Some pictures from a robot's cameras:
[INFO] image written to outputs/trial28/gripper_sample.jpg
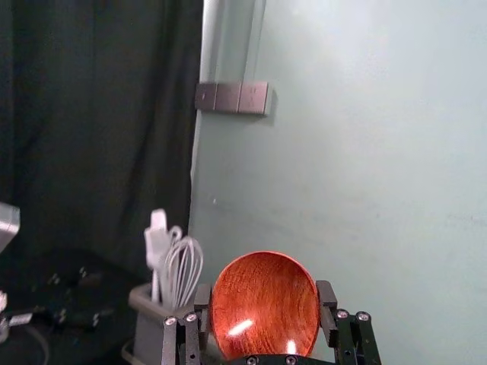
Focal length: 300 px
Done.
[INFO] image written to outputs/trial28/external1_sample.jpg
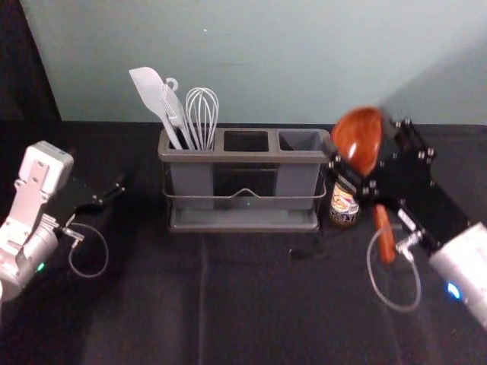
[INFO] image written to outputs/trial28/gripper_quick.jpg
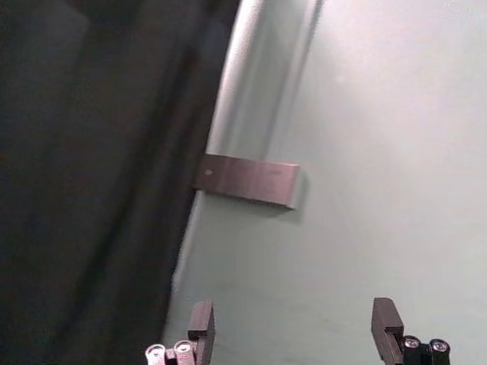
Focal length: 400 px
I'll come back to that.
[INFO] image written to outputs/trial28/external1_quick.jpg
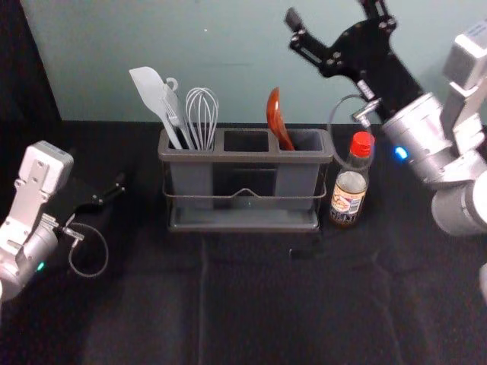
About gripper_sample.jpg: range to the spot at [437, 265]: 69.7 centimetres
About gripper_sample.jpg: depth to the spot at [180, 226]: 101.3 centimetres
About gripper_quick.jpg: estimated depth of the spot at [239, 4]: 98.8 centimetres
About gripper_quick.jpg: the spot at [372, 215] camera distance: 72.4 centimetres
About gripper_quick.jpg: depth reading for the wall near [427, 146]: 69.4 centimetres
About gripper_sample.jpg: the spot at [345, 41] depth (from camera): 77.5 centimetres
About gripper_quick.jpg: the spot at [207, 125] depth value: 97.2 centimetres
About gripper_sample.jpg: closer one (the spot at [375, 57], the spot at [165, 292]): the spot at [165, 292]
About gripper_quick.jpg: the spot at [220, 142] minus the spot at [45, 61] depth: 20.0 centimetres
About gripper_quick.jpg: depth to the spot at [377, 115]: 76.1 centimetres
